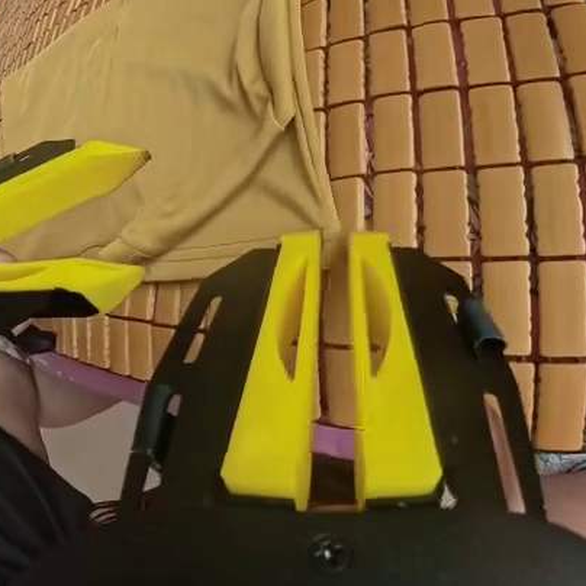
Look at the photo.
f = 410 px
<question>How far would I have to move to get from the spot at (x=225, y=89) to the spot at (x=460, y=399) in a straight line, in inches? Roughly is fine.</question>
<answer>8 in</answer>
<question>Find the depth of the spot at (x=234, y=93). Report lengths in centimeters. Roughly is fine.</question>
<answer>20 cm</answer>
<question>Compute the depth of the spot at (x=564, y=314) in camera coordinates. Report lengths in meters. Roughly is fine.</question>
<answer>0.12 m</answer>
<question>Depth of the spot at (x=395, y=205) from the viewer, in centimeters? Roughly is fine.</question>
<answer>16 cm</answer>
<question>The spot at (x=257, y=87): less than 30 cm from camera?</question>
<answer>yes</answer>
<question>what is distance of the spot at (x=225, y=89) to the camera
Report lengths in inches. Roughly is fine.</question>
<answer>8 in</answer>
